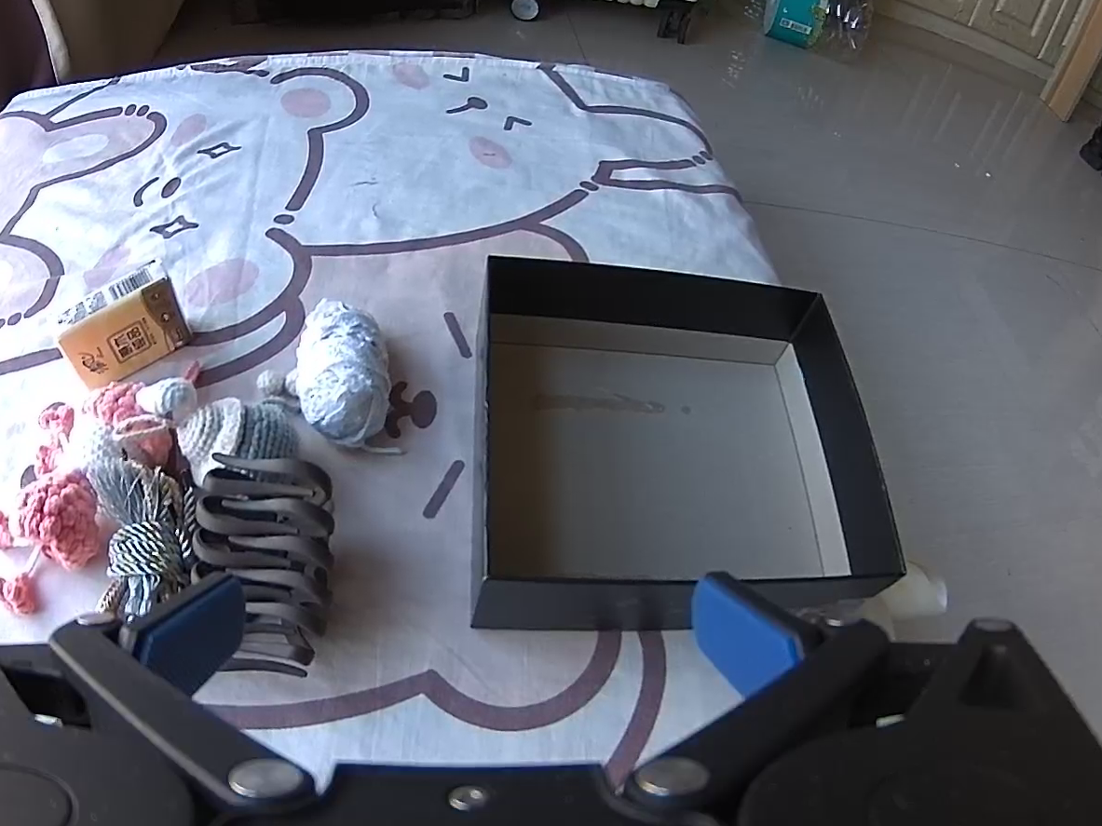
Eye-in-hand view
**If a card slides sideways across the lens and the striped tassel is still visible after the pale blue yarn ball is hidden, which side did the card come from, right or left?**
Right

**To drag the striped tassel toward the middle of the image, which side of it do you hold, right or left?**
Right

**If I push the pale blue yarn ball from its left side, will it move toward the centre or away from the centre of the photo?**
Toward the centre

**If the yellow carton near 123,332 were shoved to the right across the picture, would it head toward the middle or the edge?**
The middle

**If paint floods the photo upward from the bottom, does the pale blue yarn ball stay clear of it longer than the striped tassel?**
Yes

